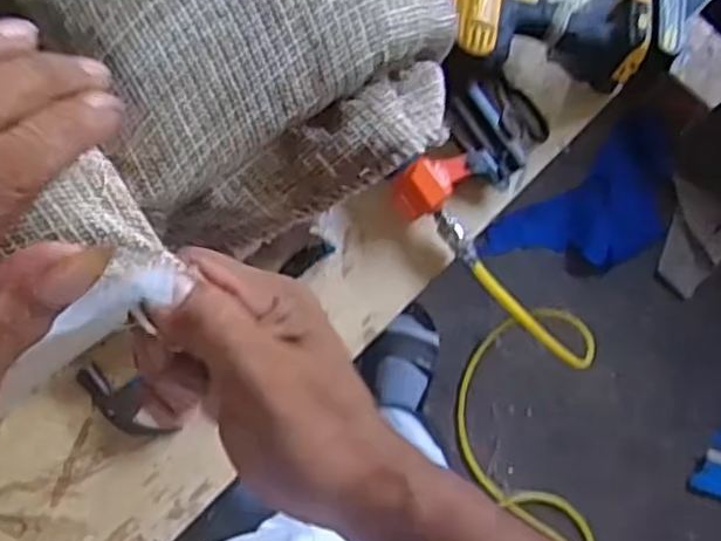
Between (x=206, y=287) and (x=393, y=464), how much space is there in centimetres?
9.5

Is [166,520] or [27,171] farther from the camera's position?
[166,520]

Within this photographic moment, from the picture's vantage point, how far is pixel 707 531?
1277 millimetres

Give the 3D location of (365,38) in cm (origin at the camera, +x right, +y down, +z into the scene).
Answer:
(0.1, -9.3, 31.5)

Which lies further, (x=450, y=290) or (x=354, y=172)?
(x=450, y=290)

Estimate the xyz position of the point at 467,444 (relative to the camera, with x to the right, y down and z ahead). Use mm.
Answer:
(163, 268, 1267)

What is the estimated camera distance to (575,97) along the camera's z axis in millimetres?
816

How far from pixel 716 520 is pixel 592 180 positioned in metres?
0.56

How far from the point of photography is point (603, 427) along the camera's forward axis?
1.29 meters

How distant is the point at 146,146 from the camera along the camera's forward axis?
296mm

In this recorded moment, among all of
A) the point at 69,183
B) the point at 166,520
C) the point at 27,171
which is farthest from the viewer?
the point at 166,520

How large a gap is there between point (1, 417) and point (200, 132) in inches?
21.09

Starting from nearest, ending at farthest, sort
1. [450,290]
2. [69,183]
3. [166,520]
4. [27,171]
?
[27,171]
[69,183]
[166,520]
[450,290]

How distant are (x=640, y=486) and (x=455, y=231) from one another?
2.404ft

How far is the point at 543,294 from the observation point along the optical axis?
4.225 feet

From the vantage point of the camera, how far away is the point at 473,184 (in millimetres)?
802

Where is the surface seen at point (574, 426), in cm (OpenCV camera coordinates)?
(33.3, 24.4, 129.3)

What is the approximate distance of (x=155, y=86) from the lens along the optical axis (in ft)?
0.96

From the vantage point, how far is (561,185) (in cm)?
131.8

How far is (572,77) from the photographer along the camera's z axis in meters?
0.81

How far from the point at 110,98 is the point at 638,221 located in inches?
45.97

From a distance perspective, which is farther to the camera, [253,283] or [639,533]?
[639,533]

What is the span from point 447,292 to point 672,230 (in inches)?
15.14
